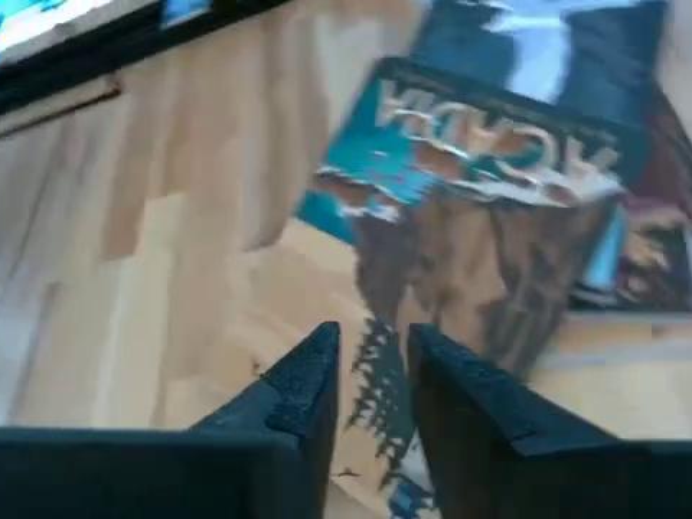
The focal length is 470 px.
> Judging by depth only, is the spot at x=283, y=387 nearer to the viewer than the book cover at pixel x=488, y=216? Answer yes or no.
yes
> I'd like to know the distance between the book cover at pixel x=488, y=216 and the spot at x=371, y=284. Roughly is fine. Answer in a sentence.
That's roughly 7 centimetres.
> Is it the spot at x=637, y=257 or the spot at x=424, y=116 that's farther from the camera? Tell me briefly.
the spot at x=424, y=116
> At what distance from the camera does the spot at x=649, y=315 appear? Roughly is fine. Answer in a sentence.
I'd estimate 22 centimetres.
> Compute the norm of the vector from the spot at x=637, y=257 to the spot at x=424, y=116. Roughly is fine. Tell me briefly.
Around 13 centimetres.
